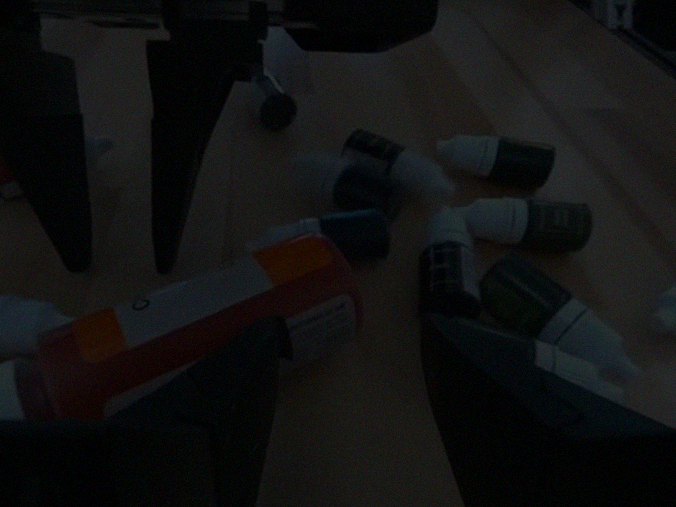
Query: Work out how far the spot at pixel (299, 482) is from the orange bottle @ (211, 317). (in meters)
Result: 0.048
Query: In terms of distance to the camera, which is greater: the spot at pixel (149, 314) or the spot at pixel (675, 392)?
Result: spot at pixel (675, 392)
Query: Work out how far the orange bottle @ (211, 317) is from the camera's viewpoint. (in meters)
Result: 0.104
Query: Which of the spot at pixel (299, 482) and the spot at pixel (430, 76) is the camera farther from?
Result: spot at pixel (430, 76)
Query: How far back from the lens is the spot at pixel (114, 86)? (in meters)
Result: 0.244
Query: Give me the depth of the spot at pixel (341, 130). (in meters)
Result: 0.229
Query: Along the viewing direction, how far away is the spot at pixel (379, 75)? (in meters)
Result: 0.275
